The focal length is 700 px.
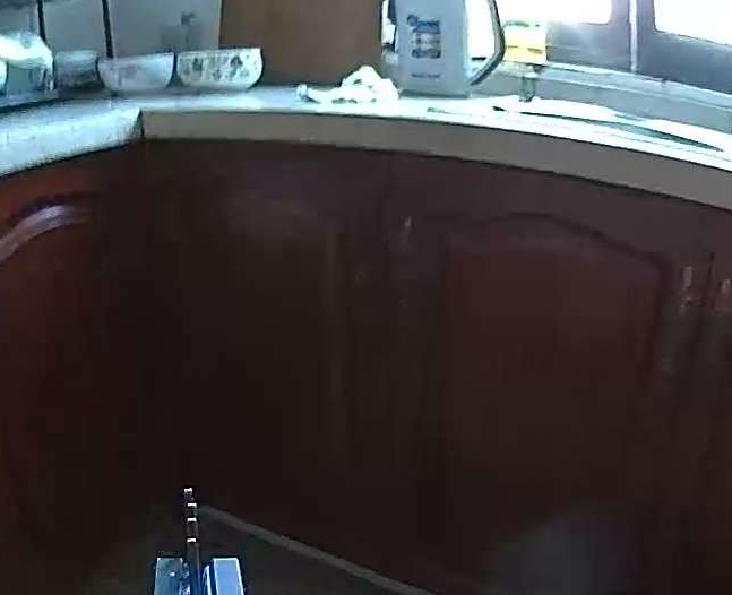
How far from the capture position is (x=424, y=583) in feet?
3.506

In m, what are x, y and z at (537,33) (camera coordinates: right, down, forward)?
(0.364, -0.524, 1.301)

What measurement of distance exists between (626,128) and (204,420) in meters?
0.832

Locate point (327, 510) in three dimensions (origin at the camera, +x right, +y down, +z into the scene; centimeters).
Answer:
(-5.7, 34.8, 111.0)

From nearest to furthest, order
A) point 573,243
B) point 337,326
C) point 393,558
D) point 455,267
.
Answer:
point 573,243 → point 455,267 → point 337,326 → point 393,558

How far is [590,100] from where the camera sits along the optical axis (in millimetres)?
1247

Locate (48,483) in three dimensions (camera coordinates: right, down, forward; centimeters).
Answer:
(-48.0, 28.2, 95.7)

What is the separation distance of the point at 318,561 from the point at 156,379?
0.435m

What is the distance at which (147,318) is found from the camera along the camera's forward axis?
1126 millimetres

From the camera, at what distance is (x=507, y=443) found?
0.926 meters

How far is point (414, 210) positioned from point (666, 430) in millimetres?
420

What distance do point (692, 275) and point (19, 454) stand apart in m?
0.925

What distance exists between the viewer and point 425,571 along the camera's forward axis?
106.1 cm

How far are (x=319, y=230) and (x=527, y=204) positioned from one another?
11.41 inches

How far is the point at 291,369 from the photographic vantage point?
1044 mm

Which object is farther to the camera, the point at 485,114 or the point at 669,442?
the point at 485,114

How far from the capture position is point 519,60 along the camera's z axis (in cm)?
128.8

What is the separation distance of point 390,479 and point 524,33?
2.882 ft

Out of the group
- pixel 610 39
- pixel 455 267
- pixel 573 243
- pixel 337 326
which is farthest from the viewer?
pixel 610 39

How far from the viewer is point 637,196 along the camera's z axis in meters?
0.756

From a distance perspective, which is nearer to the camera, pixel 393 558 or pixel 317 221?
pixel 317 221

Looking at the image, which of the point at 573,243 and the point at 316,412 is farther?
the point at 316,412

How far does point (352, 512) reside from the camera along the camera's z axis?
1088 millimetres
